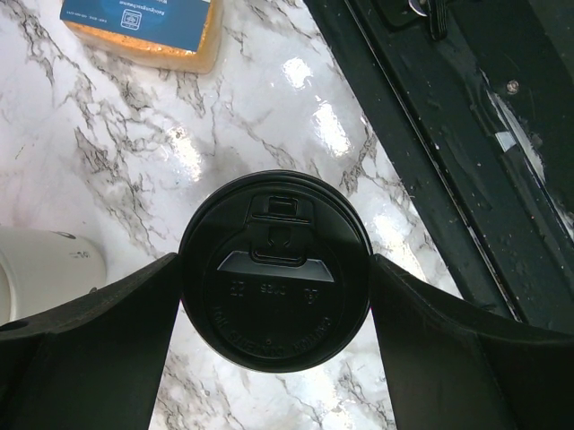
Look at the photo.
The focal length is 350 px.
Need to know how much deeper the surface at (148, 194) is than the surface at (230, 284). [centimetres]

13.0

Need to know how much deeper the surface at (469, 125) is than the surface at (340, 238). [centimetres]

13.7

Need to know how much deeper the surface at (52, 131) is than the surface at (97, 394). [centimetres]

19.3

what's the real distance the surface at (148, 194) to the surface at (52, 131)
[centimetres]

9.2

Range to the surface at (97, 247)? [centimetres]

27.5

How long would a straight line from the surface at (97, 394) to the surface at (340, 238) be? [centimetres]

9.6

